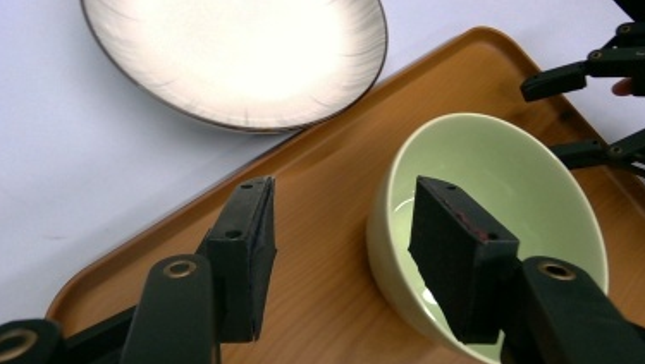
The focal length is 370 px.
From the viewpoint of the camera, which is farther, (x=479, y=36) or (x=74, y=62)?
(x=479, y=36)

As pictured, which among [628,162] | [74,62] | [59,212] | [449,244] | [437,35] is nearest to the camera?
[449,244]

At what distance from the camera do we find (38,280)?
163 millimetres

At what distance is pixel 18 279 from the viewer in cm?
16.1

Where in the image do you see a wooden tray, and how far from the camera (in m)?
[331,325], 0.198 m

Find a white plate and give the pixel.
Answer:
(236, 42)

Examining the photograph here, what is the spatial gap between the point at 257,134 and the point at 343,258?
0.296 ft

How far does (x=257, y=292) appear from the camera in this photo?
3.22 inches

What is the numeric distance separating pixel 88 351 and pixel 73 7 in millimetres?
232

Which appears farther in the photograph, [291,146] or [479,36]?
[479,36]

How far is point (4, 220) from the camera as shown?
16.7 centimetres

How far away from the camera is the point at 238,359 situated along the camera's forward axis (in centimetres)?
17.7

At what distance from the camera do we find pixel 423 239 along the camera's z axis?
99mm

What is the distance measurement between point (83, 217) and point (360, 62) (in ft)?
0.612

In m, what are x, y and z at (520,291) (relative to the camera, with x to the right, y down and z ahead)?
(0.037, 0.020, 0.070)

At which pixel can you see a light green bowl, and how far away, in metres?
(501,170), 0.221 metres

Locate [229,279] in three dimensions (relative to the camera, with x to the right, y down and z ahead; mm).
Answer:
(-19, 20, 74)

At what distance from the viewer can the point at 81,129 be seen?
0.635 feet

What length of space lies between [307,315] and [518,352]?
140 millimetres

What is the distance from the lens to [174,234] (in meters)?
0.187
